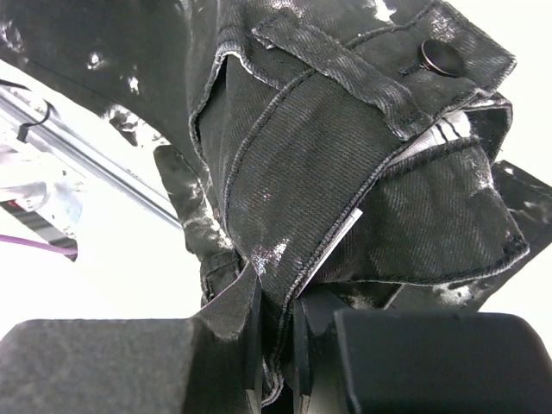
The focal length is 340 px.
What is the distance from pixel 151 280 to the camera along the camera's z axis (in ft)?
1.182

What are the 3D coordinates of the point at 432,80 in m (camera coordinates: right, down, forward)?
(0.053, -0.045, 0.117)

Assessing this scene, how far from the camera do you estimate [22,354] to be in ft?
0.106

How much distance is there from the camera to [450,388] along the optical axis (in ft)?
0.099

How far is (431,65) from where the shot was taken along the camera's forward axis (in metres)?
0.121

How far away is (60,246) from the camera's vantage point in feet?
1.330

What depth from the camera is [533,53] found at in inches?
8.57

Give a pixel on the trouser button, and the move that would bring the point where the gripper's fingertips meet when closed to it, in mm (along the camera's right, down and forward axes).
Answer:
(443, 57), offset (62, -79, -26)

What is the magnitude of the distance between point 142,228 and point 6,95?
250mm

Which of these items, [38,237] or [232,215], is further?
[38,237]

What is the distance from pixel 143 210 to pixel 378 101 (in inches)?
11.75

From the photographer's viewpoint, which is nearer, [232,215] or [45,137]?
[232,215]

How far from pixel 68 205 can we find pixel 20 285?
6.37 inches

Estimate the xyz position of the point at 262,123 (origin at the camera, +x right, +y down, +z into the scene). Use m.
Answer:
(-0.006, -0.029, 0.113)

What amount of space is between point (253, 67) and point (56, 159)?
0.355 meters

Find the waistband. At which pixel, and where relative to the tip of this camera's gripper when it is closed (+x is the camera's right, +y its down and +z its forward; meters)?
(285, 260), offset (0.004, -0.008, -0.049)

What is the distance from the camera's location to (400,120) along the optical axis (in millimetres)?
104

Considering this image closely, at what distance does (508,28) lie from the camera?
0.220 meters
